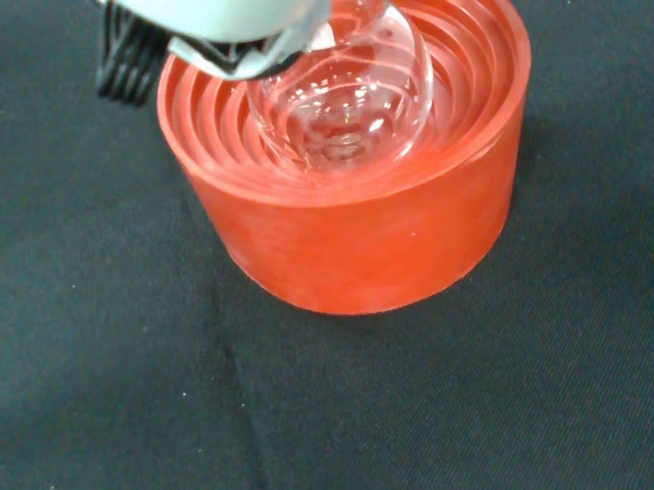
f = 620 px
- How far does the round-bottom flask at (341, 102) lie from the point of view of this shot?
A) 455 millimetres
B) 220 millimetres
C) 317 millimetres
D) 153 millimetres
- D
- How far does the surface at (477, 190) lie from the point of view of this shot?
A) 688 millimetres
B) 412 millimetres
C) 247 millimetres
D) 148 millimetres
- D
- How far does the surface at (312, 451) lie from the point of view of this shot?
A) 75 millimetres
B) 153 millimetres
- B
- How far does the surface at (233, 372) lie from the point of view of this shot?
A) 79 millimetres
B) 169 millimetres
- B
